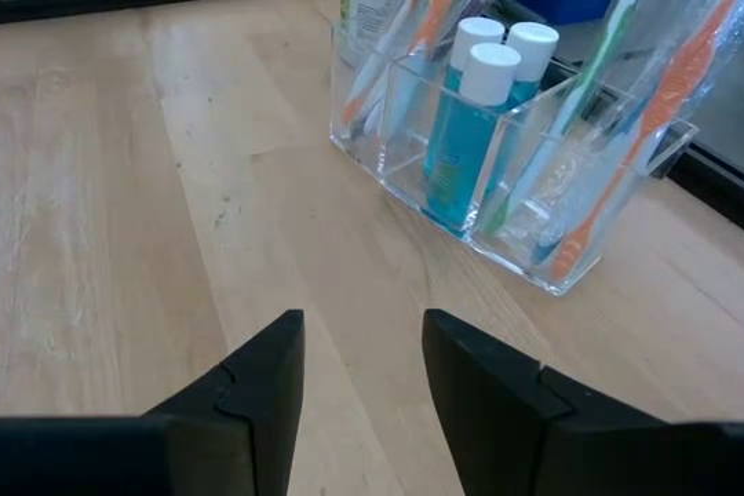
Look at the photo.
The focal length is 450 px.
Relative to the gripper, the toothbrush near (x=690, y=64) is on the right.
In this photo, the way the toothbrush near (x=690, y=64) must go, left or right, to reach the white cap near (x=533, y=39) is left.
